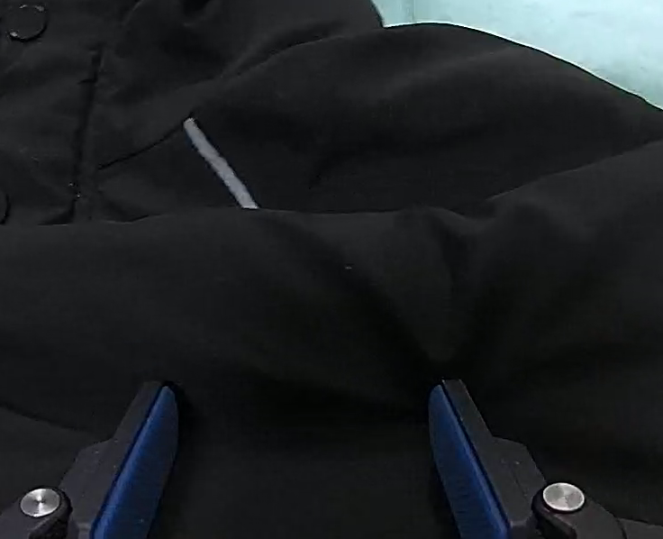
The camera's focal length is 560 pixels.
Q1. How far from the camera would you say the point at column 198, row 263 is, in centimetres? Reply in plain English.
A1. 11.1 cm.

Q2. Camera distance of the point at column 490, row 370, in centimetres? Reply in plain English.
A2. That's 11.2 cm.

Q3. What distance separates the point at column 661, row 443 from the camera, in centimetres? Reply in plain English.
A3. Maybe 9.7 cm.

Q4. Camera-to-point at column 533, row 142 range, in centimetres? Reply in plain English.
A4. Maybe 12.1 cm.

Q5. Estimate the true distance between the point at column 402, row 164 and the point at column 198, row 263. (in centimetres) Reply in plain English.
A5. Best guess: 5.3 cm.

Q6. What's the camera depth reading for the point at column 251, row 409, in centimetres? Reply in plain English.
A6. 11.3 cm, roughly.

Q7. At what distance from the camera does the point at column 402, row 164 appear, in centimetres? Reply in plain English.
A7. 12.8 cm from the camera.

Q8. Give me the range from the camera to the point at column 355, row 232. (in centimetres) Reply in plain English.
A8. Roughly 11.1 cm.

